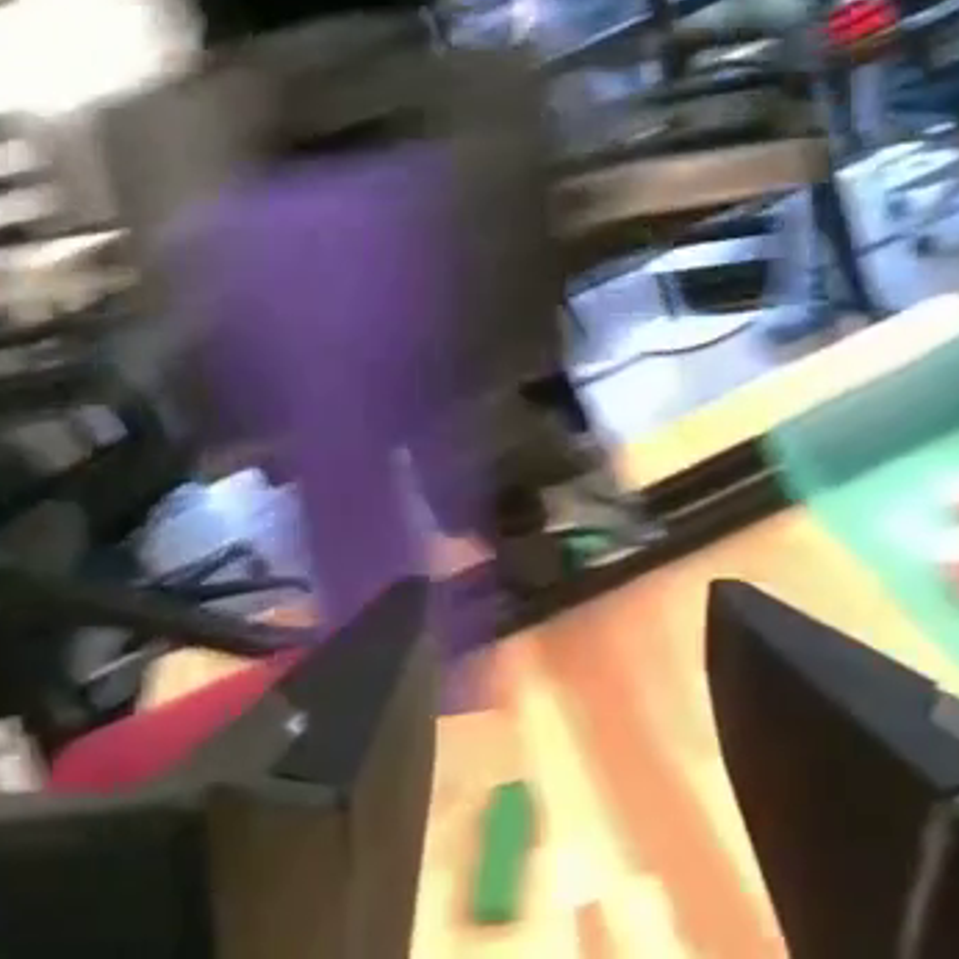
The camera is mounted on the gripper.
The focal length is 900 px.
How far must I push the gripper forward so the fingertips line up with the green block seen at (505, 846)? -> Approx. 10.9 inches.
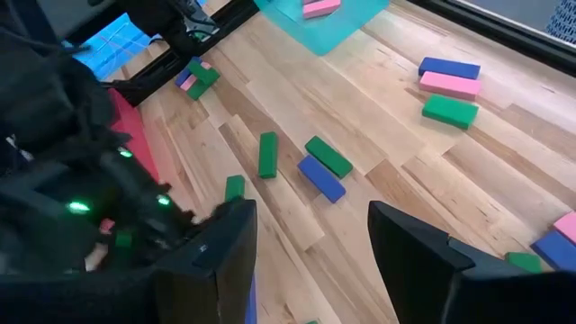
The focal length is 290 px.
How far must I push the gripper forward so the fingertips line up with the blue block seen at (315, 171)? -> Approx. 11.0 inches.
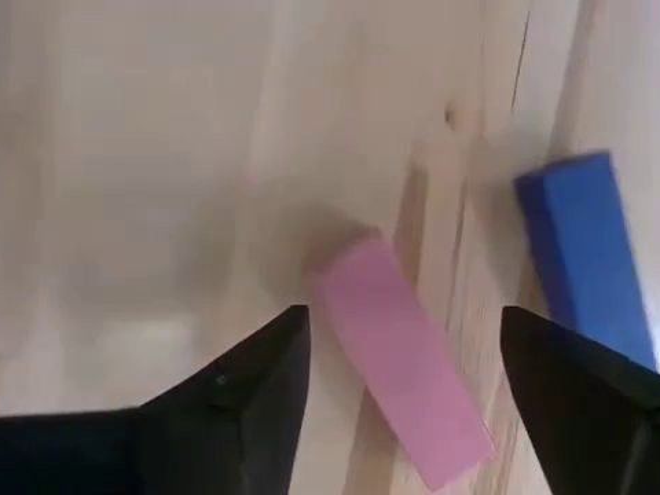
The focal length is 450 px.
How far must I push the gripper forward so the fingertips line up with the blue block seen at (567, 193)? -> Approx. 1.1 inches.
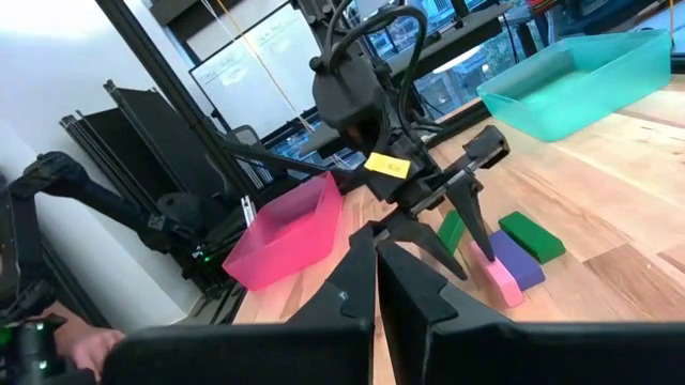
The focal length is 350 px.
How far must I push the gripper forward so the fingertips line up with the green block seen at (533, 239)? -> Approx. 7.7 inches.
